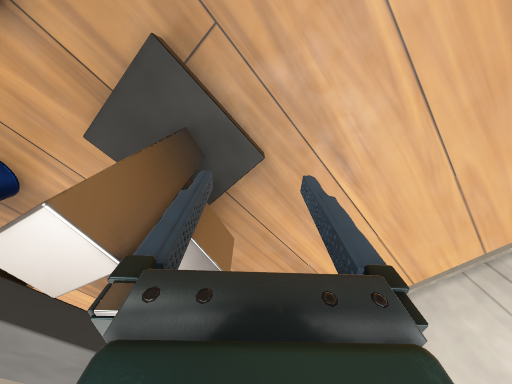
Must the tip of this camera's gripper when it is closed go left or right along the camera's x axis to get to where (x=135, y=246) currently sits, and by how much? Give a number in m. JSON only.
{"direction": "left", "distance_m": 0.061}

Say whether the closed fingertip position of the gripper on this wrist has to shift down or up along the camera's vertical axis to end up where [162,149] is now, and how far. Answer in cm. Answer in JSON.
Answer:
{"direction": "up", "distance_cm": 2.4}

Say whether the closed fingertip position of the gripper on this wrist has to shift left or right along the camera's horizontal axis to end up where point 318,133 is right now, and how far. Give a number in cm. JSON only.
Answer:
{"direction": "right", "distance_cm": 7.7}

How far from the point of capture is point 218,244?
16.3cm

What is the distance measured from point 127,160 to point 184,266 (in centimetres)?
9.0

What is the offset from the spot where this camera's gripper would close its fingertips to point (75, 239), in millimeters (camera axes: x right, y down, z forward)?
(-74, 29, -94)

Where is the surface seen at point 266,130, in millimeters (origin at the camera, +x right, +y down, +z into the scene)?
(13, -76, 228)

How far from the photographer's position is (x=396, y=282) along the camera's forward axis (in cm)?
7.1

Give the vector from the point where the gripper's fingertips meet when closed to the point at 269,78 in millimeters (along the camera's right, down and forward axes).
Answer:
(14, -115, 33)

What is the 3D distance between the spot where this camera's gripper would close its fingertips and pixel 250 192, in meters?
0.10

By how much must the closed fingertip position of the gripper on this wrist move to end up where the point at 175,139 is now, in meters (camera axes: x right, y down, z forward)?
(-0.076, -0.039, 0.003)

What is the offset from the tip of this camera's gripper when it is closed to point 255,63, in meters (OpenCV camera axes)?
(-0.002, -0.127, 0.027)

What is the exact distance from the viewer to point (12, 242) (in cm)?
7.4

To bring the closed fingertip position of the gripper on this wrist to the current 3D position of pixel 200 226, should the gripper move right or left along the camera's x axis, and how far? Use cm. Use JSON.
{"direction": "left", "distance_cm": 4.6}

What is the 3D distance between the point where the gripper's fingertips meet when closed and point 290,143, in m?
0.10

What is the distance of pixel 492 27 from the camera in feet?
0.60

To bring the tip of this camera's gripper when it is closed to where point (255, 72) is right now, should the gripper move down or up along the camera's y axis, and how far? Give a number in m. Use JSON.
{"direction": "up", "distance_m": 0.120}

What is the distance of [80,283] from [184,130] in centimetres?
15.5

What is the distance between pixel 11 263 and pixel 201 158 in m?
0.15

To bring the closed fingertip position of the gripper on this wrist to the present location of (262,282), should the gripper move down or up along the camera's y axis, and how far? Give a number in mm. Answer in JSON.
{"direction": "down", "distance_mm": 38}
